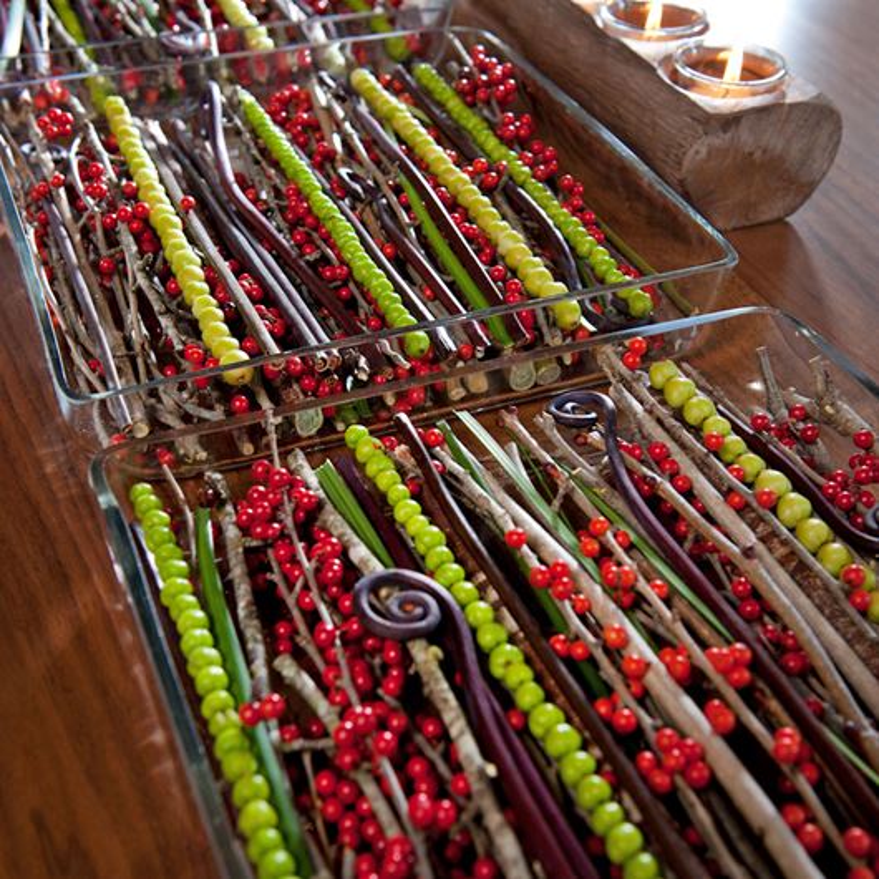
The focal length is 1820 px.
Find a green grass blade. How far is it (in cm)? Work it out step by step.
Location: (352, 509)
Edge pixels: (320, 465), (390, 566)
Apparent span = √((390 − 320)² + (566 − 465)²) = 123 px
True span ≈ 4.6 cm
Distance = focal length × true span ÷ apparent span = 1820 × 4.6 ÷ 123 = 68.1 cm
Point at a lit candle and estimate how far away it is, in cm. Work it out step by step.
Location: (727, 73)
Edge pixels: (660, 67), (786, 78)
Apparent span = √((786 − 660)² + (78 − 67)²) = 126 px
True span ≈ 6.0 cm
Distance = focal length × true span ÷ apparent span = 1820 × 6.0 ÷ 126 = 86.7 cm
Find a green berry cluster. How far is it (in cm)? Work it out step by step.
Location: (508, 664)
Edge pixels: (352, 425), (647, 876)
Apparent span = √((647 − 352)² + (876 − 425)²) = 539 px
True span ≈ 18.3 cm
Distance = focal length × true span ÷ apparent span = 1820 × 18.3 ÷ 539 = 61.8 cm
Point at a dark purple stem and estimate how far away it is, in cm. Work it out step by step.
Location: (274, 234)
Edge pixels: (204, 95), (377, 370)
Apparent span = √((377 − 204)² + (370 − 95)²) = 325 px
True span ≈ 14.5 cm
Distance = focal length × true span ÷ apparent span = 1820 × 14.5 ÷ 325 = 81.2 cm
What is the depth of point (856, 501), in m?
0.696
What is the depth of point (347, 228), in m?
0.824
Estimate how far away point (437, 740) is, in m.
0.614
